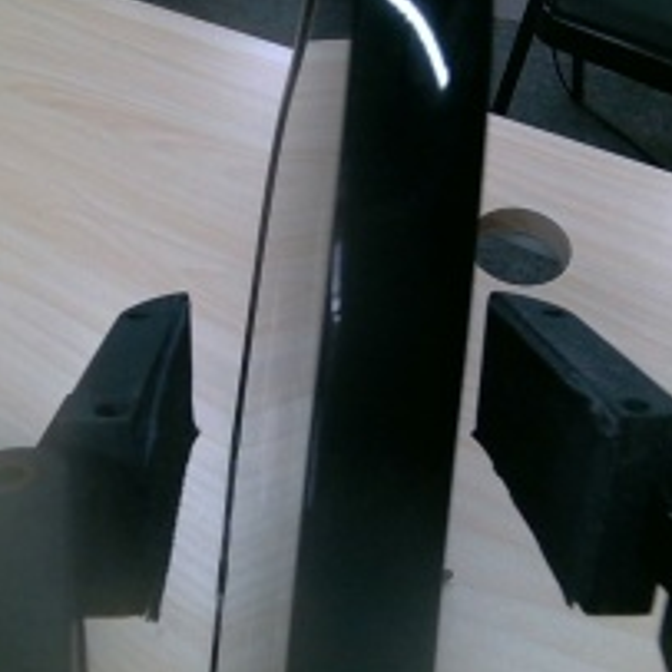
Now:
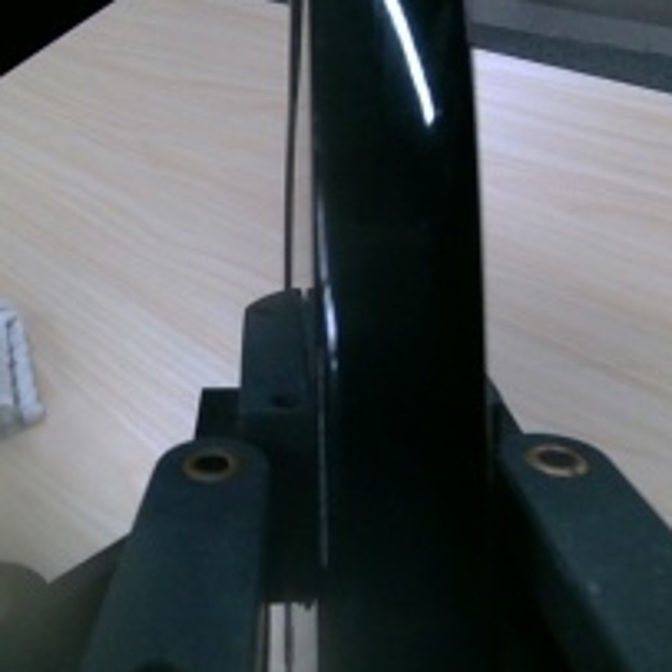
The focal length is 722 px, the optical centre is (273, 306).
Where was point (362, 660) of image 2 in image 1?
on the gripper
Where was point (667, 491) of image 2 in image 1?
hidden
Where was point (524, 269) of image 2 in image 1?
[245, 264]
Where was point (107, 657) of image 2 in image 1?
on the gripper
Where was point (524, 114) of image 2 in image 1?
[267, 101]
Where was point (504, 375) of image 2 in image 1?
[213, 373]
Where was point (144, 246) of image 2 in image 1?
out of view
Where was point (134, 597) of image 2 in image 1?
on the gripper
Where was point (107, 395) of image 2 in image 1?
out of view
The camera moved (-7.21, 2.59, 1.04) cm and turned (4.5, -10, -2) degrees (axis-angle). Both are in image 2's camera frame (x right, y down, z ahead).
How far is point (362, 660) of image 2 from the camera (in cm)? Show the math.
Same point in image 1: it moves with the camera, so can't triangulate
Depth by eye ≈ 6.6 cm
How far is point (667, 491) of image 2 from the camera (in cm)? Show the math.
Same point in image 1: hidden, so can't triangulate
Depth by eye ≈ 26.7 cm
